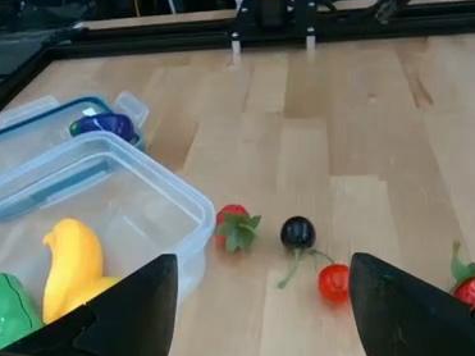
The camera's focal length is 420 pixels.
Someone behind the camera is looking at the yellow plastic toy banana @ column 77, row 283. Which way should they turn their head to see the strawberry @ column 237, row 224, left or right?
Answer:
right
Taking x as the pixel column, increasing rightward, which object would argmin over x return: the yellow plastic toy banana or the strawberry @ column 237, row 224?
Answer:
the yellow plastic toy banana
